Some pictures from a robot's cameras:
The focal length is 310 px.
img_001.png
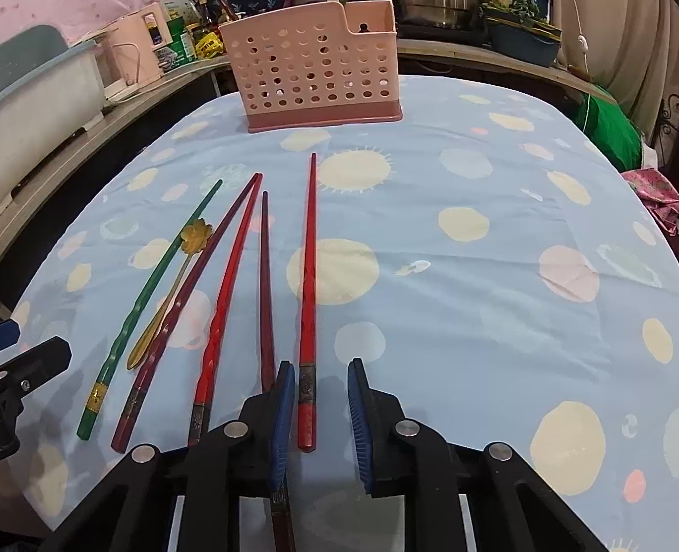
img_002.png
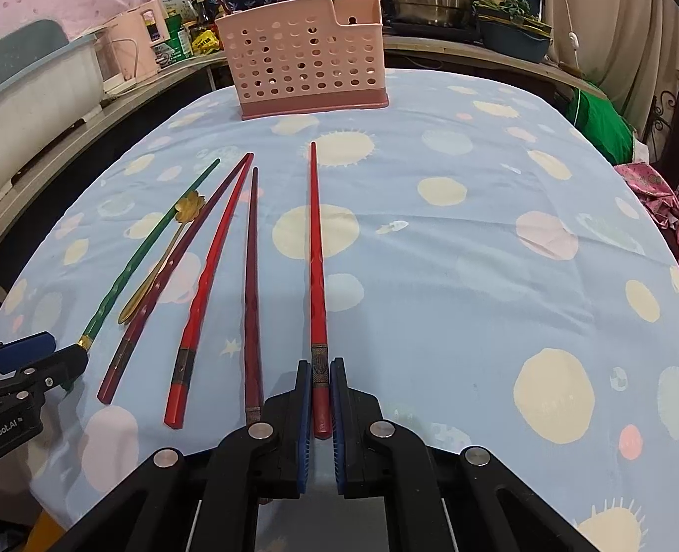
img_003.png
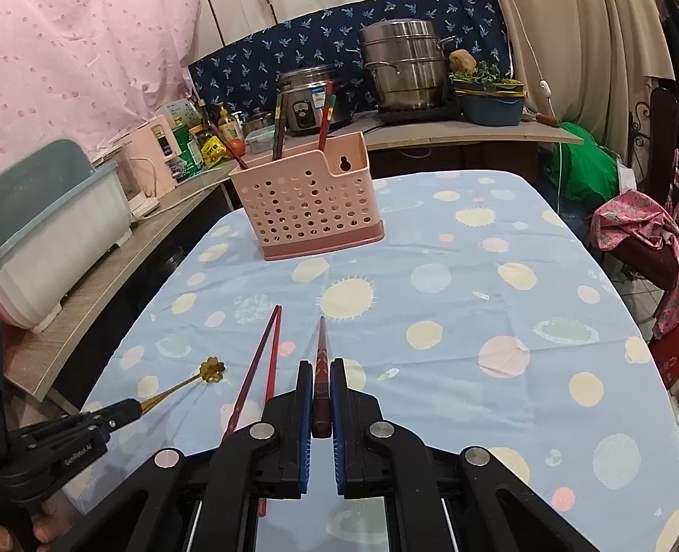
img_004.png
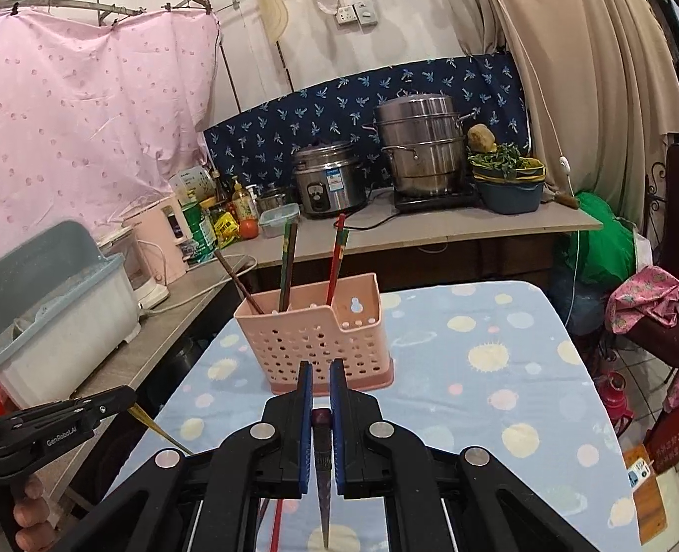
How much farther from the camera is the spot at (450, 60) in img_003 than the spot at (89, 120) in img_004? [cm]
19.8 centimetres

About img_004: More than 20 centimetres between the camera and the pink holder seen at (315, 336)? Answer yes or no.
Yes

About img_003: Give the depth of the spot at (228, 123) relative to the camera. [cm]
112.3 centimetres

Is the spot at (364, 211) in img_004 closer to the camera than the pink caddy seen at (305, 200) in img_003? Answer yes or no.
No

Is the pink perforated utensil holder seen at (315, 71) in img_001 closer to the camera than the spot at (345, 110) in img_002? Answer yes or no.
Yes

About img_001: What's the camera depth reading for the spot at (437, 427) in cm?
11.4 centimetres

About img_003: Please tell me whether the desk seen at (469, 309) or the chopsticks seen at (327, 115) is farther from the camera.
The chopsticks

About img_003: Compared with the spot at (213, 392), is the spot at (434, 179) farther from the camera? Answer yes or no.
Yes

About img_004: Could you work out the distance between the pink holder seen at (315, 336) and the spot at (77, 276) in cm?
68.1 centimetres

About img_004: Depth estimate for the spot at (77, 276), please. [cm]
57.9 centimetres

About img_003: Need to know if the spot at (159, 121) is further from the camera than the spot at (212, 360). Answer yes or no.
Yes

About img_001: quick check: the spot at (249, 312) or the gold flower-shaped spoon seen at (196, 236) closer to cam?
The spot at (249, 312)

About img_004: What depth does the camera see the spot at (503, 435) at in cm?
27.5 centimetres

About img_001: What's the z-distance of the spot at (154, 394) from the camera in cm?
13.4 centimetres

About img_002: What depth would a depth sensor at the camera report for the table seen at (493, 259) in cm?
15.7 centimetres

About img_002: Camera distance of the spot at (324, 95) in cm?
31.4 centimetres

